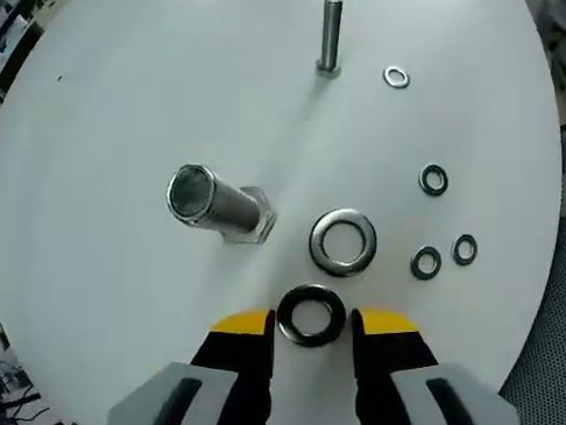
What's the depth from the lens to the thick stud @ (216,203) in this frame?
7.4 cm
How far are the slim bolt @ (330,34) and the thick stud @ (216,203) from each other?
10.8 cm
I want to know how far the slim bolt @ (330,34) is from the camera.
10.6 cm
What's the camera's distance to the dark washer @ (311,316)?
12.5 cm
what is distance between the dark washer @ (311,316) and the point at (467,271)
9.8 cm
